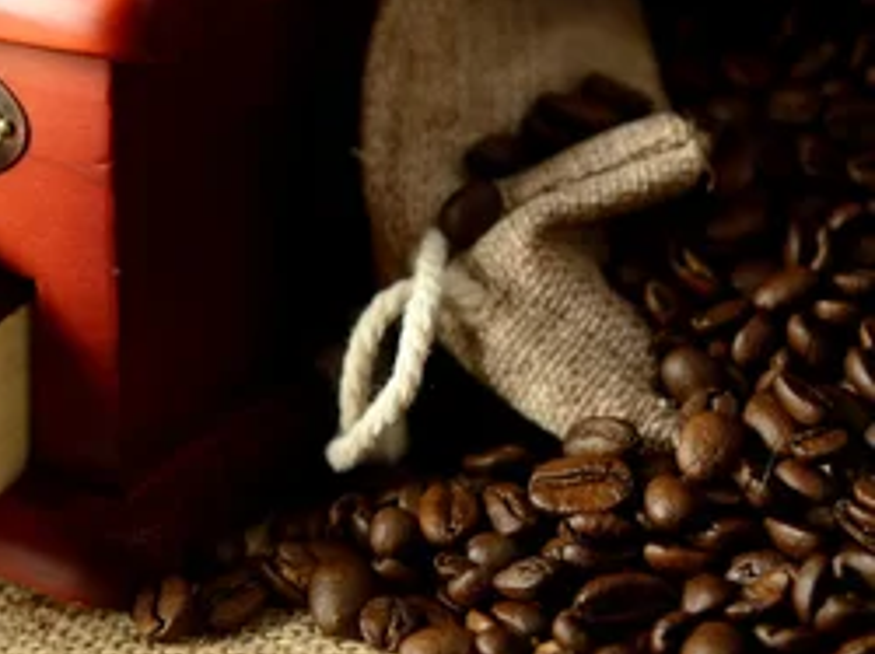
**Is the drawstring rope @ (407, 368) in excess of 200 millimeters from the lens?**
yes

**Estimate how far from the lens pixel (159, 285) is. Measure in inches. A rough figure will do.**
18 inches

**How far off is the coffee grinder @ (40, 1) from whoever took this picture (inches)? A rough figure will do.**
17 inches

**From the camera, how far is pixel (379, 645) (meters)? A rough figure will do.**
0.43 meters

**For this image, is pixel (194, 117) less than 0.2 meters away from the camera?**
no

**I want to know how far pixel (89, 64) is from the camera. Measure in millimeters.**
438 millimeters

